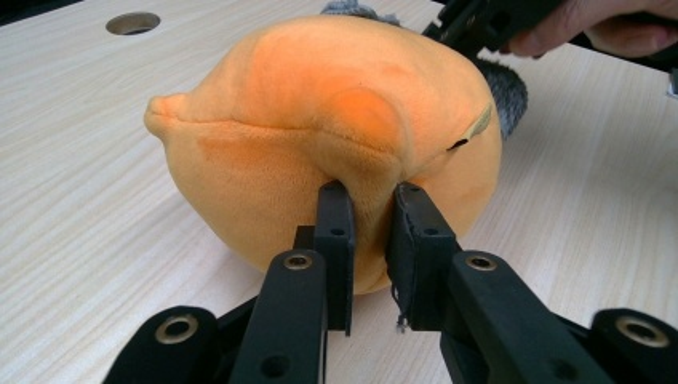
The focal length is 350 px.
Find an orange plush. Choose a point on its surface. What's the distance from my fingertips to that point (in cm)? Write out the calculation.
Where the fingertips would meet: pixel (368, 215), depth ≈ 11.4 cm
Orange plush: pixel (338, 100), depth ≈ 8.8 cm
Ahead = object depth - fingertip depth = 8.8 - 11.4 = -2.6 cm
Right of the fingertips ≈ -1.0 cm
Down from the fingertips ≈ -3.1 cm
Total distance = sqrt(ahead^2 + right^2 + down^2) = sqrt((-2.6)^2 + (-1.0)^2 + (-3.1)^2) = 4.2 cm
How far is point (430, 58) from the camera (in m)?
0.101
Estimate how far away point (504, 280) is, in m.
0.065
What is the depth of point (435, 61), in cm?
10.2
